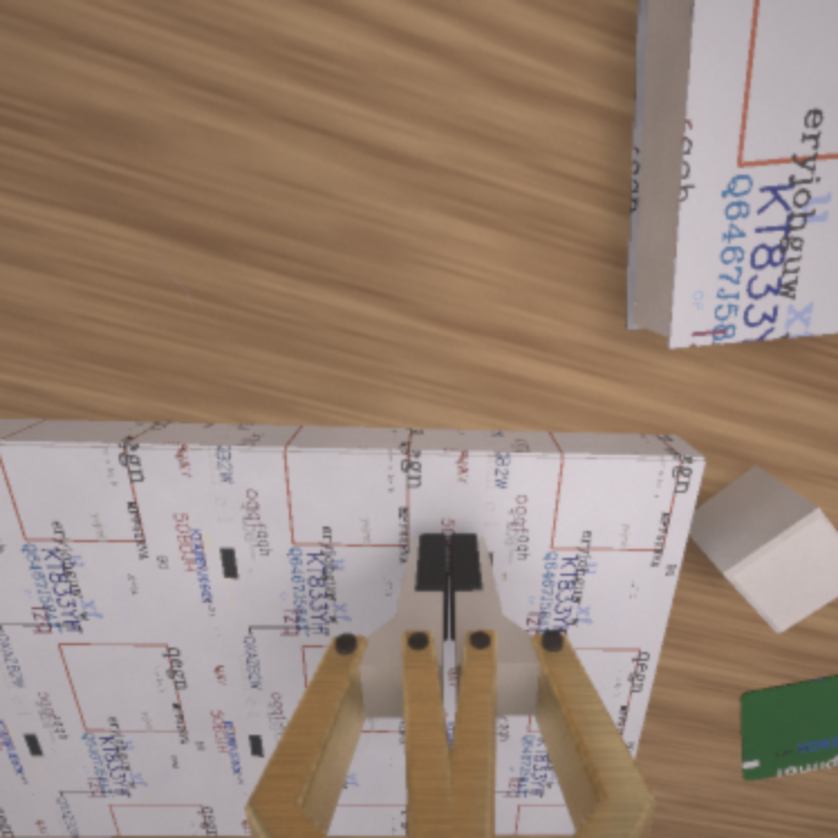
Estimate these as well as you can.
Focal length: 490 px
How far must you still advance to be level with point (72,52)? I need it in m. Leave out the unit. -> 0.026
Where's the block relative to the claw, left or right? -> right
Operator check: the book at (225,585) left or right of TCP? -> left
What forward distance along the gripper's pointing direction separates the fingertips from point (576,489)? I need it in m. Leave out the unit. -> 0.006
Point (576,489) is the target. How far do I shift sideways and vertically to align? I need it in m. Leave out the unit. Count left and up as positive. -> [-0.038, 0.019]
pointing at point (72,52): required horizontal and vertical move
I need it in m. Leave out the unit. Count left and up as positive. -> [0.091, 0.130]
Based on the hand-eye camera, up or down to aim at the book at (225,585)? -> down
